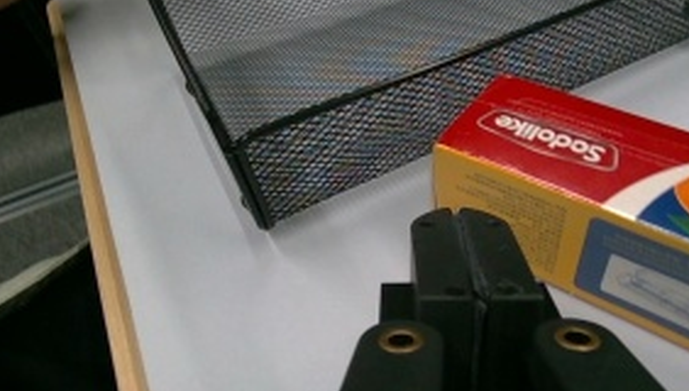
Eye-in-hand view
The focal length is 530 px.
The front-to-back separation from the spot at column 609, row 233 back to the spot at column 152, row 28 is 230 mm.
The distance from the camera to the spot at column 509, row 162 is 181 mm.
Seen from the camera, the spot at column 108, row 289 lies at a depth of 242 mm.
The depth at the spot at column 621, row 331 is 187 mm.
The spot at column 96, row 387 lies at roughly 297 mm from the camera.
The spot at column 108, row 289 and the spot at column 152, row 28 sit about 222 mm from each other.
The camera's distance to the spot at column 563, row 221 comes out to 176 mm.
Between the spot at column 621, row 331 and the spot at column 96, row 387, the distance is 265 mm.
